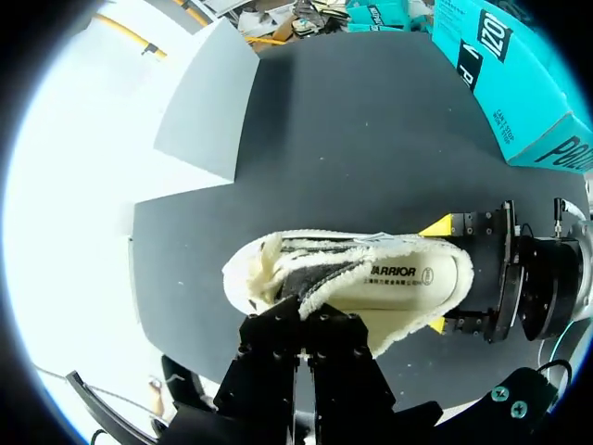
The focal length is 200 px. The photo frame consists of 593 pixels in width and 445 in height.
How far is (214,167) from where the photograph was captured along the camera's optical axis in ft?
0.74

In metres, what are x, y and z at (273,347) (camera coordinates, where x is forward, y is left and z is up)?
(0.070, 0.012, -0.049)

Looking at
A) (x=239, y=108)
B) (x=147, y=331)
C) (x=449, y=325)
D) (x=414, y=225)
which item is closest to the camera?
(x=449, y=325)

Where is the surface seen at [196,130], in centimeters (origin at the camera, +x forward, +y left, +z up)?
(18.6, 12.3, 11.5)

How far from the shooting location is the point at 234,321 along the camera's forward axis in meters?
0.25

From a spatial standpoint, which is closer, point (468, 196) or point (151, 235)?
point (468, 196)

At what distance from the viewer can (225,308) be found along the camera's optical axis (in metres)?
0.26

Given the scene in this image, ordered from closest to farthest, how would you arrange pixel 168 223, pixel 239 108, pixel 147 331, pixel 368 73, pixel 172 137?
1. pixel 172 137
2. pixel 368 73
3. pixel 239 108
4. pixel 168 223
5. pixel 147 331

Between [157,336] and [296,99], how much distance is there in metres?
0.59

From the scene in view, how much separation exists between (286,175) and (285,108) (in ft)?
0.37

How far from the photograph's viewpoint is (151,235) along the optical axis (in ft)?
1.13

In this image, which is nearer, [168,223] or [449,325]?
[449,325]

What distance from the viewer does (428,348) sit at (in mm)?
167

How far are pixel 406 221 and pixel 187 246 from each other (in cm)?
32.9

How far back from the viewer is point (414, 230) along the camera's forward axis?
0.19 metres

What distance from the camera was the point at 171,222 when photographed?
31.7cm

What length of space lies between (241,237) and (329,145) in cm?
16.8

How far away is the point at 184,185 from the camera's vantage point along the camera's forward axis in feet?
0.88

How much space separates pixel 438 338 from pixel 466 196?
173 mm

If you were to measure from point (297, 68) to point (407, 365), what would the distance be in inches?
18.76

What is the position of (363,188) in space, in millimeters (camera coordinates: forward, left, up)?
(212, -70, 44)

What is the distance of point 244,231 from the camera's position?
0.26m

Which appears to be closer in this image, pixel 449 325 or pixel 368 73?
pixel 449 325
